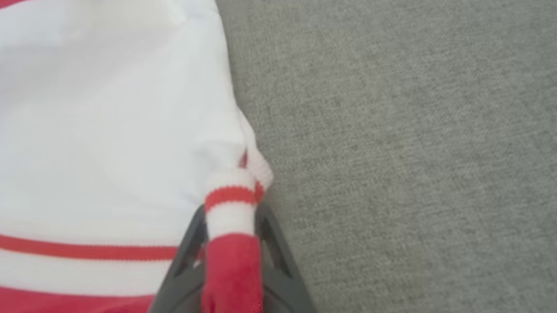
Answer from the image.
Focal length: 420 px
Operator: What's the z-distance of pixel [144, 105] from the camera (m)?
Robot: 0.129 metres
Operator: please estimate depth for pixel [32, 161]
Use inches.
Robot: 4.7 inches
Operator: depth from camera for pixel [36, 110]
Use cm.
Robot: 13.2 centimetres
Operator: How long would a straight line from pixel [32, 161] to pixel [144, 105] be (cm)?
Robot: 3.8 centimetres
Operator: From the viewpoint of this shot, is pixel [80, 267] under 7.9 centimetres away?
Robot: no
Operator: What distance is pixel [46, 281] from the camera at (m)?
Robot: 0.100 metres
